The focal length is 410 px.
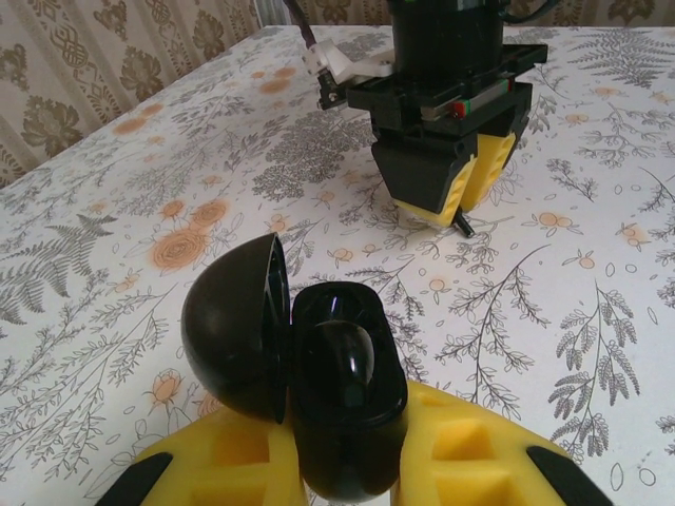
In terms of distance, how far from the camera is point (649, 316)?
213 mm

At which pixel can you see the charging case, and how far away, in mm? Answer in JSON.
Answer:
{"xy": [348, 443], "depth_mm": 62}

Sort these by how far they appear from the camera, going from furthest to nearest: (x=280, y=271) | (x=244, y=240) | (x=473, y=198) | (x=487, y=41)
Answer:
1. (x=244, y=240)
2. (x=473, y=198)
3. (x=487, y=41)
4. (x=280, y=271)

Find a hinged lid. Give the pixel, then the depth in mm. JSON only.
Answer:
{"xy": [234, 327], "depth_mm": 62}

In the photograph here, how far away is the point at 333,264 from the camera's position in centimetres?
27.6

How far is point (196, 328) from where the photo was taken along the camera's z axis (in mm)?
64

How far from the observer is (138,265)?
30.8 centimetres

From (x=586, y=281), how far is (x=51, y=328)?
34.2 cm

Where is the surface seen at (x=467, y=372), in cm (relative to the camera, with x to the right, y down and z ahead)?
(6.4, 6.0, 20.8)

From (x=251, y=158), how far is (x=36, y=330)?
8.70 inches

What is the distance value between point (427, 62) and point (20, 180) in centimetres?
45.1

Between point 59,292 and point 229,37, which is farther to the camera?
point 229,37

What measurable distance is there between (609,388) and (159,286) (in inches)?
10.80

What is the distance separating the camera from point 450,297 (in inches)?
9.54

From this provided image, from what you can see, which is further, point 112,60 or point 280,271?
point 112,60

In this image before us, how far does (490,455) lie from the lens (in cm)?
7.0

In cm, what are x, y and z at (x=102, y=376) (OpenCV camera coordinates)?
(-14.1, 7.3, 24.1)

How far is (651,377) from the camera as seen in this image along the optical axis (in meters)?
0.191

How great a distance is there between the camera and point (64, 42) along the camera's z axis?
464 mm
